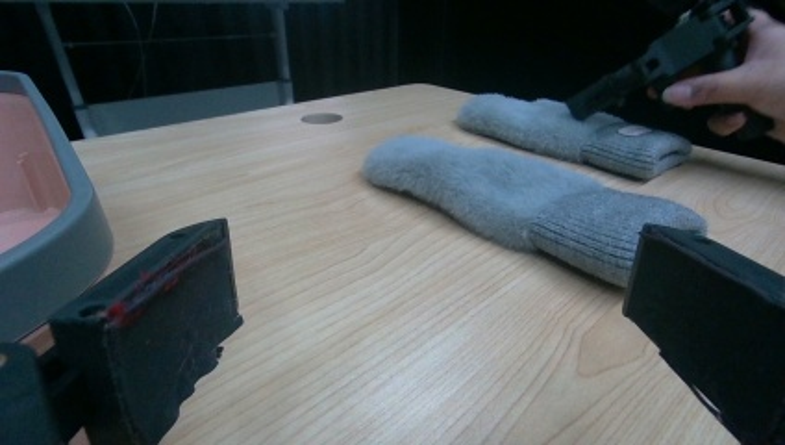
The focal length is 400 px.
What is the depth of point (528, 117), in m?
0.394
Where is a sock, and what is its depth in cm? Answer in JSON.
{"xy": [634, 151], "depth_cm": 32.4}
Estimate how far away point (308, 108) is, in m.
0.530
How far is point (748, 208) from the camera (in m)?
0.296
